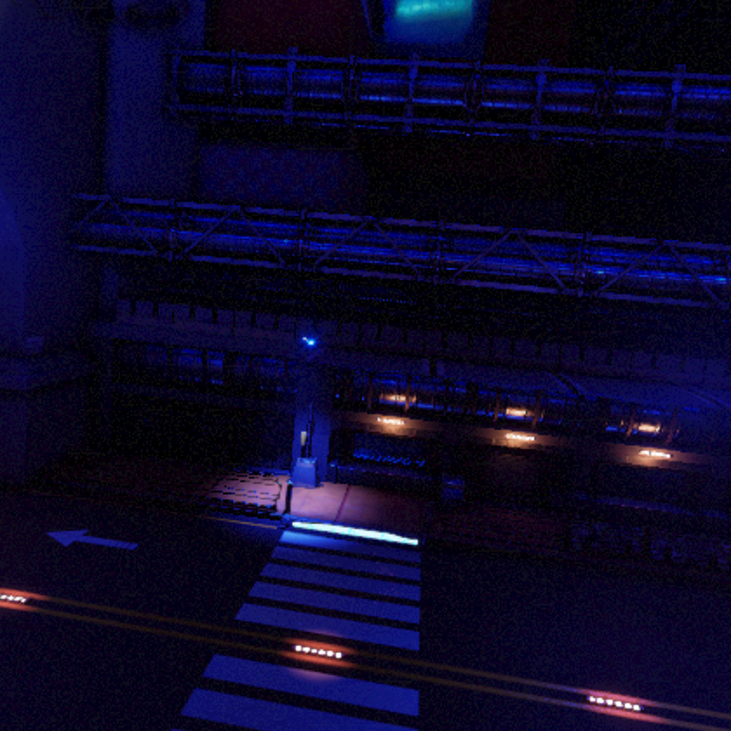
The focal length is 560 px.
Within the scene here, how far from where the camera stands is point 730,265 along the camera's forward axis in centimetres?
1970

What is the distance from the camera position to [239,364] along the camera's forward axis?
75.4 ft

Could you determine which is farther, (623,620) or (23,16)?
(23,16)

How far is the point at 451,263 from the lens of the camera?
1991 centimetres

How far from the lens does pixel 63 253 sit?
2109 centimetres

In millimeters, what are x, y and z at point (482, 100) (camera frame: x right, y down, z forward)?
(4694, -10696, 22435)

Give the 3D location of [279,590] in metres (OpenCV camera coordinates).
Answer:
(-2.37, 6.13, 15.18)

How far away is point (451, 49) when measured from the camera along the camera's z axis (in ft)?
103

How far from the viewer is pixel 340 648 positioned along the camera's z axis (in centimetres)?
1312

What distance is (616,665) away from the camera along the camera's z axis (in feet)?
44.7

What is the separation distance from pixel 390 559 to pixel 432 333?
28.3 ft

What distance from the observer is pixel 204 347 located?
22.6m

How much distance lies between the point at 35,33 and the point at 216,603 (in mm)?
19209

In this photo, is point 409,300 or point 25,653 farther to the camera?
point 409,300

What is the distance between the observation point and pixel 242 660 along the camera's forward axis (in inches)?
486

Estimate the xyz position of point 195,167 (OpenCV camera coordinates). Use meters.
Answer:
(-7.76, -9.00, 25.03)

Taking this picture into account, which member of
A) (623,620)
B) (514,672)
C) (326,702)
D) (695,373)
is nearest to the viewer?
(326,702)

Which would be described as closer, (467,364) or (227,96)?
(467,364)

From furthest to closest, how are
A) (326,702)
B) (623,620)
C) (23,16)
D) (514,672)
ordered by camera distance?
(23,16) > (623,620) > (514,672) > (326,702)

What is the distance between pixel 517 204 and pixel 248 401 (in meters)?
19.0

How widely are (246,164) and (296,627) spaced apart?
1944 cm

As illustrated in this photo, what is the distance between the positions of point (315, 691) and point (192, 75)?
76.6 feet

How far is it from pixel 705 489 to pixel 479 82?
59.9 feet
